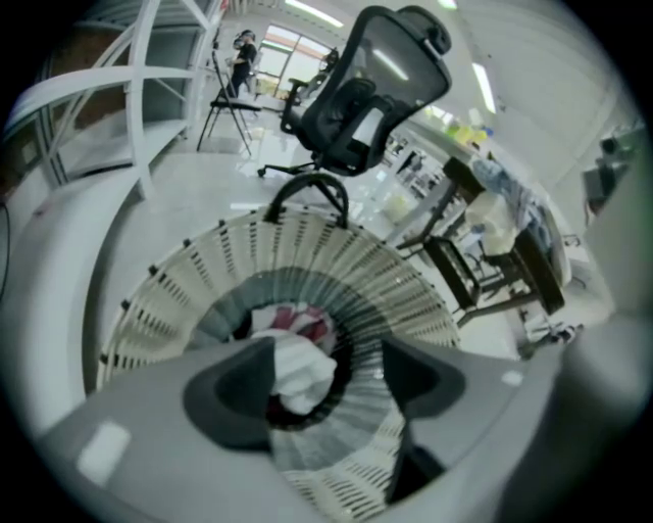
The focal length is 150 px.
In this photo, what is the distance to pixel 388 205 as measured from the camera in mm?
1464

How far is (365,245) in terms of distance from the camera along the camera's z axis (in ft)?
0.850

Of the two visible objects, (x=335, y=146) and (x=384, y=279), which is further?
(x=335, y=146)

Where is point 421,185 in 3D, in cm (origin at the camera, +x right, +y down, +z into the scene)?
(256.6, -209.4, 360.4)

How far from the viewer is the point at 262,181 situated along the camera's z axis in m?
0.905

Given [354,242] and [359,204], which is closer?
[354,242]

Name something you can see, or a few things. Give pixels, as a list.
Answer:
- white garment (300, 368)

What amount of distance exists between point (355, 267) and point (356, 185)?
1.629 meters

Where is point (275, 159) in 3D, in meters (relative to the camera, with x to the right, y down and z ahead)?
(-0.471, -0.910, 1.191)

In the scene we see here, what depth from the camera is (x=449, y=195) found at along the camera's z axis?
468mm

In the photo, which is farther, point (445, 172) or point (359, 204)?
point (359, 204)

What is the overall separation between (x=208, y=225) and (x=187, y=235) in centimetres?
10.2

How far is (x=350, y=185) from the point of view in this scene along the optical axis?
5.094 feet

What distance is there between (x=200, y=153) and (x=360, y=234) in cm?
140.5

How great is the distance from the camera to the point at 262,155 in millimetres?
1149

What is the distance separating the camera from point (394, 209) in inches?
56.12

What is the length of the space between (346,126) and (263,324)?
743 millimetres

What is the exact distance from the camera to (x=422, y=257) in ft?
3.994
